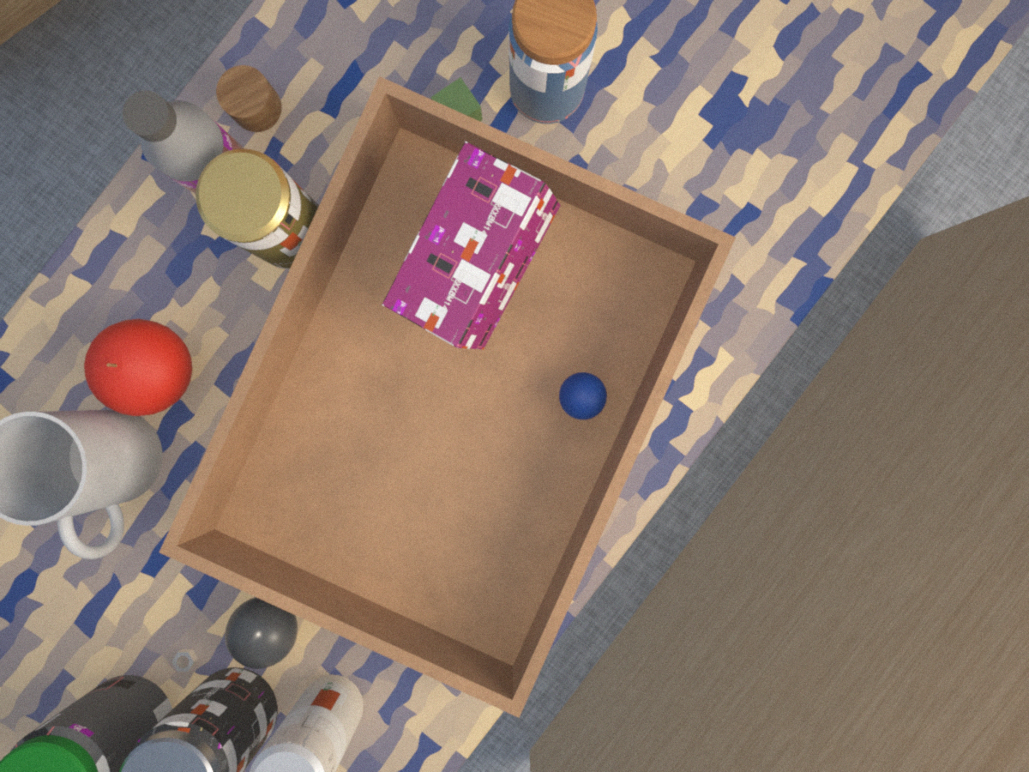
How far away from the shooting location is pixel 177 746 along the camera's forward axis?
50.4cm

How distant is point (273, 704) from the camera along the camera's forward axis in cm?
62.1

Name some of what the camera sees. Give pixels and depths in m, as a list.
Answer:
- can (315,729): 0.534 m
- ball (260,634): 0.583 m

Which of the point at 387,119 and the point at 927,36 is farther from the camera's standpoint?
the point at 927,36

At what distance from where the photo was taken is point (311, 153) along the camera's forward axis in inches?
25.38

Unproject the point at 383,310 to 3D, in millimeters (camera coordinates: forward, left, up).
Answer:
(639, 112, 65)

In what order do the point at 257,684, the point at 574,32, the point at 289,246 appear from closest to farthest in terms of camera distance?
the point at 574,32 → the point at 289,246 → the point at 257,684

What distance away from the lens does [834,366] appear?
1502mm

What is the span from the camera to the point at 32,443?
582 mm

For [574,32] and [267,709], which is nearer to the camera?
[574,32]

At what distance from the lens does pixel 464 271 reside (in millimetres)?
509

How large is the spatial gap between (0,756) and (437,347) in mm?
511

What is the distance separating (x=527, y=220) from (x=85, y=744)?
0.484 meters

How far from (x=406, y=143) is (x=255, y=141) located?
0.131 m

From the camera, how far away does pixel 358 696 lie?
24.62 inches

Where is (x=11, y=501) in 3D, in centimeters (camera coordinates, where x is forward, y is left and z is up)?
(54.7, 37.0, -8.5)

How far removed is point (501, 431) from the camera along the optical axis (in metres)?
0.637

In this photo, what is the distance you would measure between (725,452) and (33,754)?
1309 millimetres
